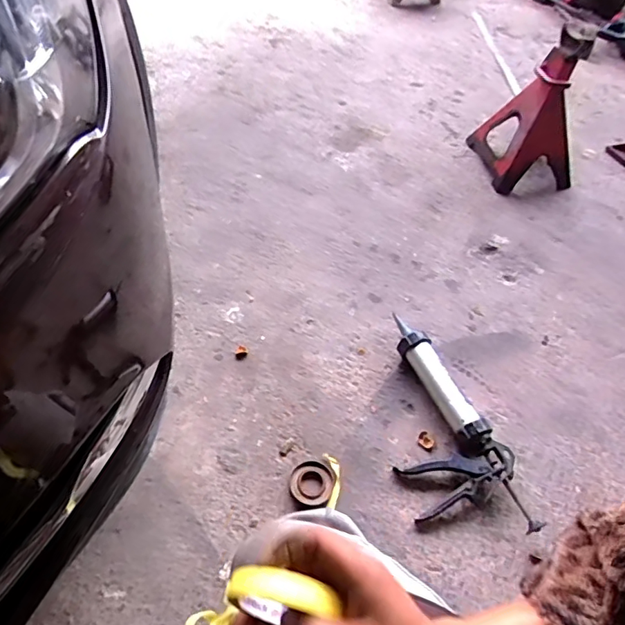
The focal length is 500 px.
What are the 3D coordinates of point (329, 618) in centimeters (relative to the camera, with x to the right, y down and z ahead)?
(1.1, 19.6, 31.9)

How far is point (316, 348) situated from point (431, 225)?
1.627 ft

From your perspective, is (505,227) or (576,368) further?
(505,227)

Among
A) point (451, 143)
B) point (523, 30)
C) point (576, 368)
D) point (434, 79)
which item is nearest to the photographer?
point (576, 368)

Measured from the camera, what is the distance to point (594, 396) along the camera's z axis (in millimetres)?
1005

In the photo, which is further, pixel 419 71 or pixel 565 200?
pixel 419 71

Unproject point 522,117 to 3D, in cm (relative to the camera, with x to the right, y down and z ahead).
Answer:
(59.0, -54.9, 139.4)

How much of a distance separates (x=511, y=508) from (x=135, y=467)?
626 mm

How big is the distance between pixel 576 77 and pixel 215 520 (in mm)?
1766

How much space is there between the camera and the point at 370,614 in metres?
0.32

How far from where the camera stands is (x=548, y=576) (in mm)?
383

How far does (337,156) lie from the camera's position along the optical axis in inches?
57.50

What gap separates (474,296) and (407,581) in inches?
28.12

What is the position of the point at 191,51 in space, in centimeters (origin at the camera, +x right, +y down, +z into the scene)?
(-41.3, -89.4, 169.8)

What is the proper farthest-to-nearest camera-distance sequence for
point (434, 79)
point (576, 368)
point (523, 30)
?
point (523, 30) → point (434, 79) → point (576, 368)

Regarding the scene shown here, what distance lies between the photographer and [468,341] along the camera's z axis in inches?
42.25

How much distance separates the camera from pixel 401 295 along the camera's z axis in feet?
3.79

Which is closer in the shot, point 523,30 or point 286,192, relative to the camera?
point 286,192

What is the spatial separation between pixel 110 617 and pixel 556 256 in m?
1.20

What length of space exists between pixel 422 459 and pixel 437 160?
932mm

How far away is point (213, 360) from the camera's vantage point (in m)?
1.02

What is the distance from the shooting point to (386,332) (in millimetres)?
1089

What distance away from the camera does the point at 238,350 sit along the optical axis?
102.3cm
